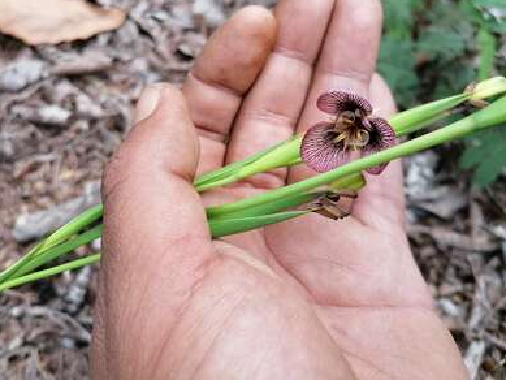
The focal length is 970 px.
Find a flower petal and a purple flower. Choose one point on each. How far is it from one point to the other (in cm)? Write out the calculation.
Flower petal: pixel (379, 141), depth: about 34.4 cm
Purple flower: pixel (345, 133), depth: about 36.0 cm
Offset in the image plane: about 1.0 cm
Depth offset = 36.0 - 34.4 = 1.6 cm
Straight-line distance = sqrt(offset in the image plane^2 + depth offset^2) = sqrt(1.0^2 + 1.6^2) = 1.9 cm
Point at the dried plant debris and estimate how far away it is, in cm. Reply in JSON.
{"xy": [47, 14], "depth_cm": 53.3}
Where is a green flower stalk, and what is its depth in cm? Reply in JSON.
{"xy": [397, 124], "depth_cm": 34.3}
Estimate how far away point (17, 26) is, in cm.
51.9
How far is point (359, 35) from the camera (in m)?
0.445
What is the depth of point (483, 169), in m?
0.466
